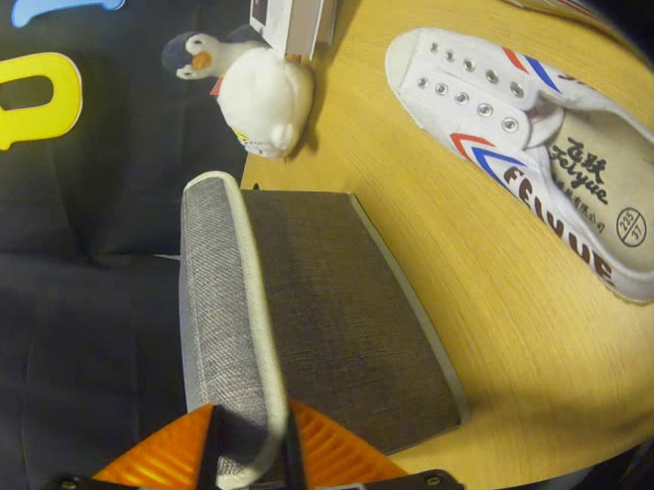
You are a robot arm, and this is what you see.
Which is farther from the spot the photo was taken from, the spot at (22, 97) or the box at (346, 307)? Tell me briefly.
It would be the spot at (22, 97).
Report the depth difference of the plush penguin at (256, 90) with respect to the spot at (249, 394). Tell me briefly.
Depth difference is 25.8 centimeters.
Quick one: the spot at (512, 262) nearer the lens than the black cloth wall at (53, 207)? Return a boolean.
true
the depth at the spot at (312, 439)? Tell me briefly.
Maybe 9.6 centimeters.
